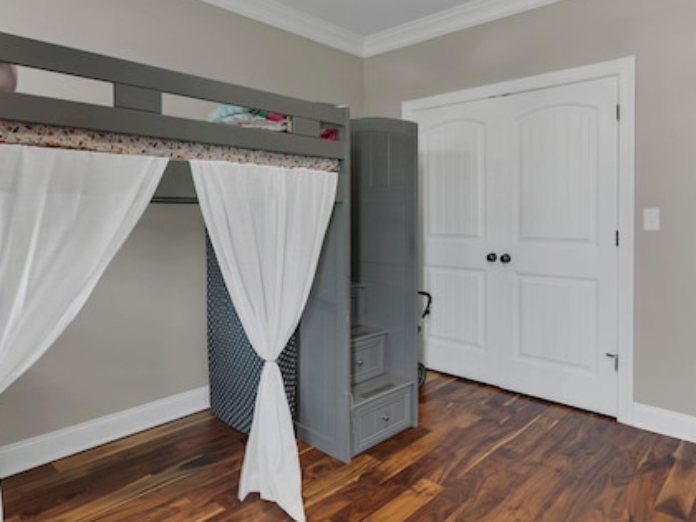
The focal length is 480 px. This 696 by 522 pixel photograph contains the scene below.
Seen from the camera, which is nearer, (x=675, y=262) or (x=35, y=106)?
(x=35, y=106)

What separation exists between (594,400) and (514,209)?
1.23 m

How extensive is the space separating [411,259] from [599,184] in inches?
45.7

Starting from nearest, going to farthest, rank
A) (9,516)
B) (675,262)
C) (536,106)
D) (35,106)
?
(35,106) < (9,516) < (675,262) < (536,106)

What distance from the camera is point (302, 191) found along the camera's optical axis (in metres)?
2.03

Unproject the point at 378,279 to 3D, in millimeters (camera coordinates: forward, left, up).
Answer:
(2799, -187, -102)

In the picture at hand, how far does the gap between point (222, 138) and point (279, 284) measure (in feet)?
2.02

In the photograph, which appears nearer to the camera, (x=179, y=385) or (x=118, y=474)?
(x=118, y=474)

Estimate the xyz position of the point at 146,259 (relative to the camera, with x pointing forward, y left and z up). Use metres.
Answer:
(2.68, 1.09, 0.01)

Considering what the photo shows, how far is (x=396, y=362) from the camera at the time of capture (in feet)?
8.92

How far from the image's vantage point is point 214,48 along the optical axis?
2.89m

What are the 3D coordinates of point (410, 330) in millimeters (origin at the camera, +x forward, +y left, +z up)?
(2698, -357, -388)

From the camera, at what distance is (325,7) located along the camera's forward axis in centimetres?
314

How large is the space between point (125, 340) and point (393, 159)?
1.74 m

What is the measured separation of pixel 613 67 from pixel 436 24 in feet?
4.16

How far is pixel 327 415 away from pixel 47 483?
1249 millimetres

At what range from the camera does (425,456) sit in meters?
2.35

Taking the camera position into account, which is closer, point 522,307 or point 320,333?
point 320,333

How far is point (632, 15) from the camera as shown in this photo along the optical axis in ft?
8.03

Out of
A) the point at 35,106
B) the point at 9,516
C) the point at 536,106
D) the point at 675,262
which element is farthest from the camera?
the point at 536,106

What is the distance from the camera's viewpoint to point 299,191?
2.01 metres

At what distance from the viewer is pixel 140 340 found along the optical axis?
269 centimetres

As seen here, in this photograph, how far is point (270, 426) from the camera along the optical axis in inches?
77.5
